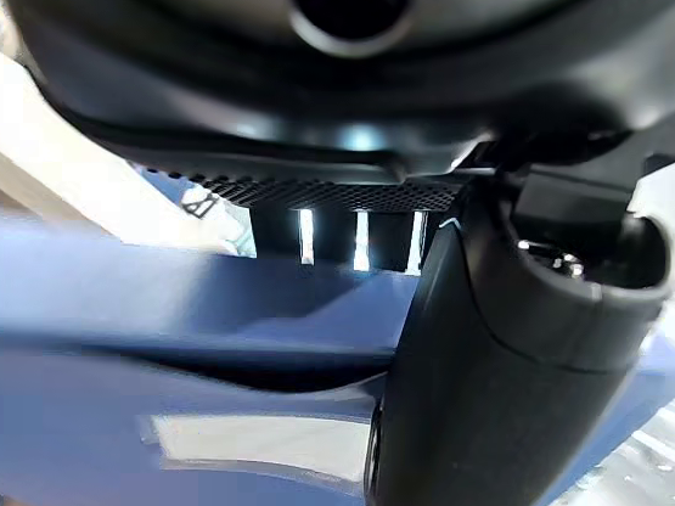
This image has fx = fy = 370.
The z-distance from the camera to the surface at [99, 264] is 10.4 cm.
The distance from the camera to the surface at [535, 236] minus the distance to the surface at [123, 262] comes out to -4.6 cm.
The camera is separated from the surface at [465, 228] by 6.0 cm.
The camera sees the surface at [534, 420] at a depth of 5.9 cm.
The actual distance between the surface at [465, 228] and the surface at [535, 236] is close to 1.2 cm.
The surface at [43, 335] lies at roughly 9.3 cm from the camera.
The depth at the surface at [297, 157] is 6.3 cm.
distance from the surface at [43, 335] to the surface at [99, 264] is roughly 2.1 cm
